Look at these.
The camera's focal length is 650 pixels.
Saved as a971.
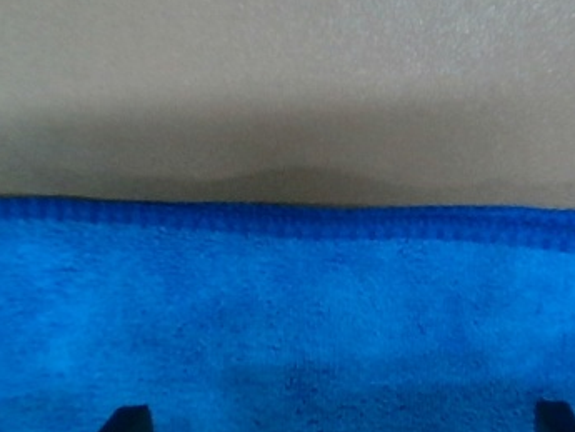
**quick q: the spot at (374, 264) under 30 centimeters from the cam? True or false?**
True

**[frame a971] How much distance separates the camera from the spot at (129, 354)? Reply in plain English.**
The spot at (129, 354) sits about 17.4 centimeters away.

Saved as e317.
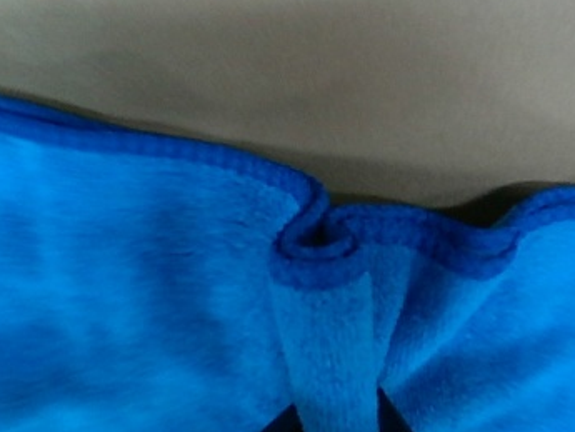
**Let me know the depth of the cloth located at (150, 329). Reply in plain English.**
The depth is 17.6 centimeters.

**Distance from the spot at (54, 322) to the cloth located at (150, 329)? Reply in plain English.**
~2.5 centimeters

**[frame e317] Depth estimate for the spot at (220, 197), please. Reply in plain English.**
Close to 16.0 centimeters.

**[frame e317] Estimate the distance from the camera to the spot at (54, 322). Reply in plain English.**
It's 17.9 centimeters away.

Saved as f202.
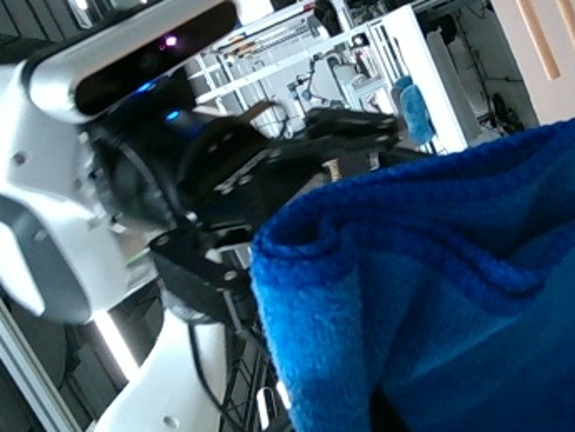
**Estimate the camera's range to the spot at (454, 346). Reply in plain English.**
The spot at (454, 346) sits about 12.2 centimeters away.

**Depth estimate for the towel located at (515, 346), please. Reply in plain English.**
Looks like 13.1 centimeters.

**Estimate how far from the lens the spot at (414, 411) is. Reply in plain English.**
13.2 centimeters.

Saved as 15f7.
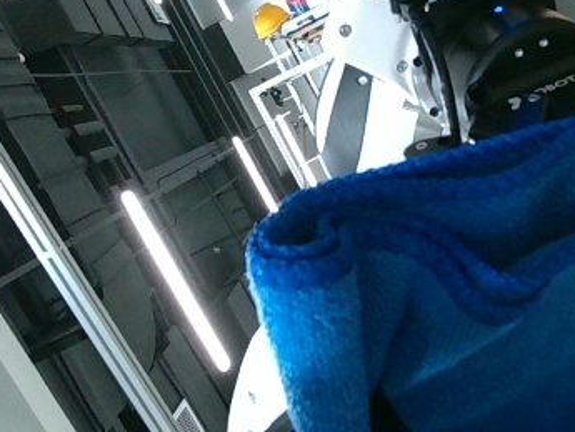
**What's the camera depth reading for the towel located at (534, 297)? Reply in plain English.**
I'd say 11.7 centimeters.

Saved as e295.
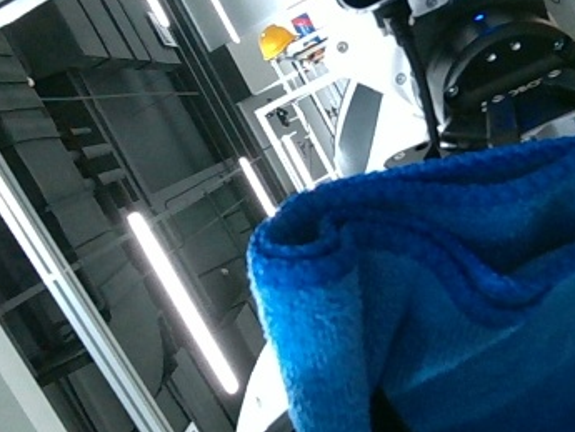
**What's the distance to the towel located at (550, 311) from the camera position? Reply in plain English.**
I'd estimate 11.9 centimeters.

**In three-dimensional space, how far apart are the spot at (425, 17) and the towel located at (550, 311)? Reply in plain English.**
Estimated: 15.0 centimeters.

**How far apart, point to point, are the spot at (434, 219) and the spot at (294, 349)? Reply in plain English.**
Approximately 3.4 centimeters.

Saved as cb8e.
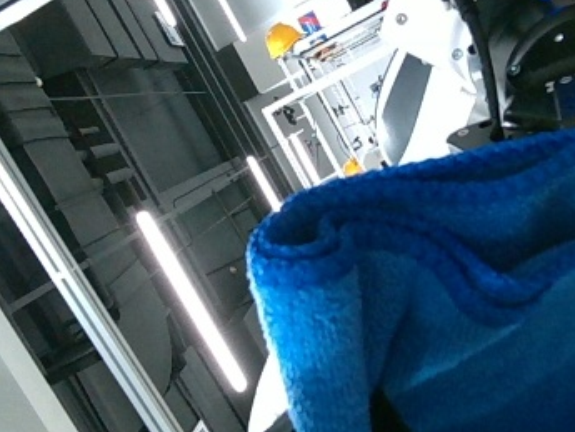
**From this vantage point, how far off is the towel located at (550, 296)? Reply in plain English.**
Approximately 11.8 centimeters.

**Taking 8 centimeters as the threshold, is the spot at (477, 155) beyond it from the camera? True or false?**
True

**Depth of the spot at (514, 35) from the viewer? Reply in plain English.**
Estimated at 23.8 centimeters.

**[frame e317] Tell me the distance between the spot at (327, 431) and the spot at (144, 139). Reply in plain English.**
roughly 7.9 centimeters

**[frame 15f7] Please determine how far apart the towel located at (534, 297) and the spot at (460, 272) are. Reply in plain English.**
Roughly 1.6 centimeters in a straight line.

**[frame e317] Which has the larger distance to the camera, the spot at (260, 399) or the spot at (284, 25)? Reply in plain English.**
The spot at (260, 399) is deeper.

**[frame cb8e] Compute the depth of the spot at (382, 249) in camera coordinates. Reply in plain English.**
11.3 centimeters, roughly.

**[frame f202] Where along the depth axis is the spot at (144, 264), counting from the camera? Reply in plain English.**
It's roughly 32.0 centimeters from the lens.

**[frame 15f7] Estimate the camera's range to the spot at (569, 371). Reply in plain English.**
12.9 centimeters from the camera.

